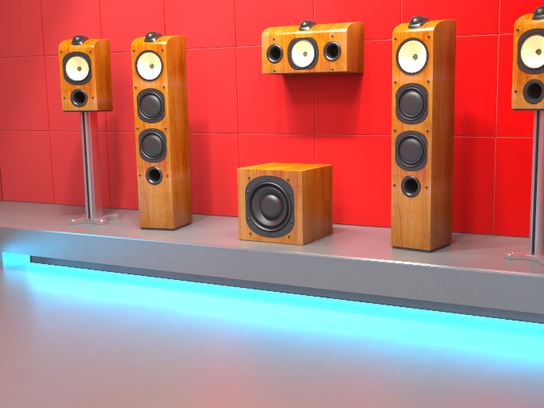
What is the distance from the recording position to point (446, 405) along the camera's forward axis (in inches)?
84.0

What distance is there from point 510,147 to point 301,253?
119 cm

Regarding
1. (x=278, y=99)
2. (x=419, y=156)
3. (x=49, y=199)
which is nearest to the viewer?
(x=419, y=156)

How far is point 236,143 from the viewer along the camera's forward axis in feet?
13.8

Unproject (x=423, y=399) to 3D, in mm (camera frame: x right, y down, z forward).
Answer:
(475, 614, 2180)

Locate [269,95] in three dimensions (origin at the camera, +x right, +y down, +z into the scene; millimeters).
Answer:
(-14, -623, 4050)

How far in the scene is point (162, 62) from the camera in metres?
3.72

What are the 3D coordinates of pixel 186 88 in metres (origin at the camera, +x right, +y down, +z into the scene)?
(-0.47, -0.64, 3.94)

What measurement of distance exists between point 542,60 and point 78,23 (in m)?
3.05

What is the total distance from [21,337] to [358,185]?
6.12 feet

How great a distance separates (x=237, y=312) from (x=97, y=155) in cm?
154

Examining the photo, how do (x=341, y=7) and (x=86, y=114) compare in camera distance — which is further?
(x=86, y=114)

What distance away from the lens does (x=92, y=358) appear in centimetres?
265

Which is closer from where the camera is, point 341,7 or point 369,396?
point 369,396

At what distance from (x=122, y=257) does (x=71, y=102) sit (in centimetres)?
97

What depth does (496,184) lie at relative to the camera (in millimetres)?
3484

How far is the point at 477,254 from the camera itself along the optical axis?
3082 millimetres

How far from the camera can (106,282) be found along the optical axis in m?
3.77

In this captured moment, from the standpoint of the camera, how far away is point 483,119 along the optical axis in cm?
348

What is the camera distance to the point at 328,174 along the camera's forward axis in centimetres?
358

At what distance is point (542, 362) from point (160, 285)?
197 centimetres

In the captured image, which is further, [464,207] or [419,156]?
[464,207]

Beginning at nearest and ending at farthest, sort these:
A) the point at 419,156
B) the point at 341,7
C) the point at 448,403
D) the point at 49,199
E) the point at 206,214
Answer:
the point at 448,403 < the point at 419,156 < the point at 341,7 < the point at 206,214 < the point at 49,199
